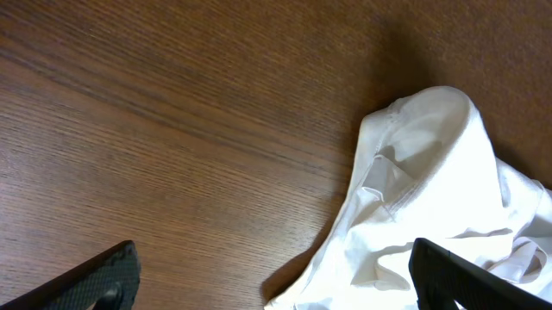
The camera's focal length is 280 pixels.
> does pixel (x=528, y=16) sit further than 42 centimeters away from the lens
no
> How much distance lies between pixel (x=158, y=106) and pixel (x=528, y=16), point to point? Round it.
24 centimeters
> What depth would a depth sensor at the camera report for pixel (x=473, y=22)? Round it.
18 centimeters
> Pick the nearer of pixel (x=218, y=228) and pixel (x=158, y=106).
pixel (x=158, y=106)
